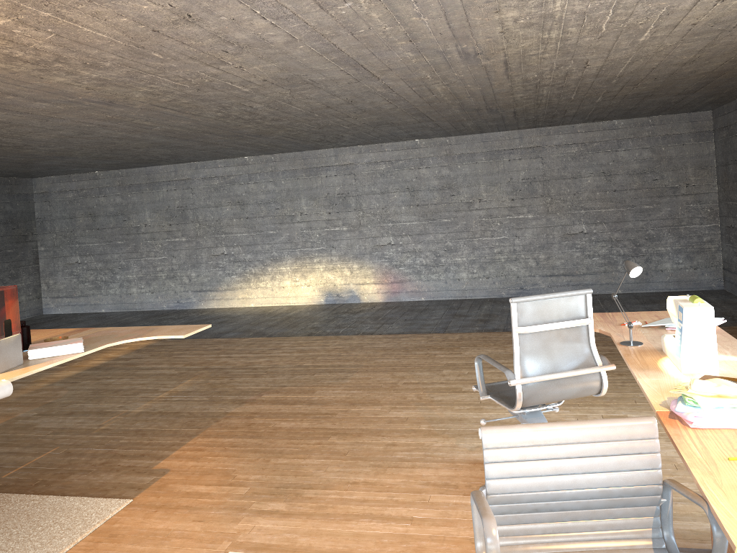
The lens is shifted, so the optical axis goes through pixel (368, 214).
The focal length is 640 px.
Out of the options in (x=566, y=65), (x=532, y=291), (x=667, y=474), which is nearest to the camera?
(x=667, y=474)

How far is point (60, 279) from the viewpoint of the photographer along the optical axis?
11990 millimetres

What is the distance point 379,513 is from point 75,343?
211 cm

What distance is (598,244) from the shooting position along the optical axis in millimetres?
9614

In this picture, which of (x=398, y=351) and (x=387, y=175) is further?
(x=387, y=175)

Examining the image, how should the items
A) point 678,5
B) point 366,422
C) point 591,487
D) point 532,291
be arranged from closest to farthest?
point 591,487 < point 678,5 < point 366,422 < point 532,291

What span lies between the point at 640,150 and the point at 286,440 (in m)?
7.37

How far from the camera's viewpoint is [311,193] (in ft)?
35.1

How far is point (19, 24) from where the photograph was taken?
313 centimetres

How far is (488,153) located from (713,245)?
3.51 m

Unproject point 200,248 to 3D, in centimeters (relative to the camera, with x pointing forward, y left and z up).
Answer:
(1125, 298, -59)

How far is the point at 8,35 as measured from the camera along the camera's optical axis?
329 cm

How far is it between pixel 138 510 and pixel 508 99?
5.13 meters

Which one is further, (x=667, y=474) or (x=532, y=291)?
(x=532, y=291)

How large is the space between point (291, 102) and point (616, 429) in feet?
15.4

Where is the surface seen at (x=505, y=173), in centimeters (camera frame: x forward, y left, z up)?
(992, -214, 64)

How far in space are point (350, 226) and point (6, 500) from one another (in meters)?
7.35

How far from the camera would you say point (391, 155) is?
1035 cm

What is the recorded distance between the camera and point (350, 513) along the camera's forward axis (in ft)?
10.2

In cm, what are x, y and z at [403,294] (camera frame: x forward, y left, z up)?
(1037, -57, -130)

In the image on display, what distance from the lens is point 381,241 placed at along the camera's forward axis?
34.3 ft

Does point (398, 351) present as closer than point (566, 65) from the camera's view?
No

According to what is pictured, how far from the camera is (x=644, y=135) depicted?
9.40m
